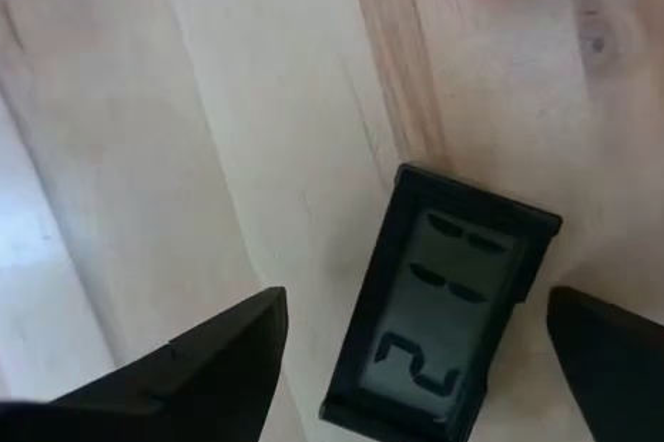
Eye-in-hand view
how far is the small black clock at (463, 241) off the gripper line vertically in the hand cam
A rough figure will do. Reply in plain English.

In end-effector coordinates, the vertical delta from the gripper's pointing axis to the small black clock is 2 cm up.

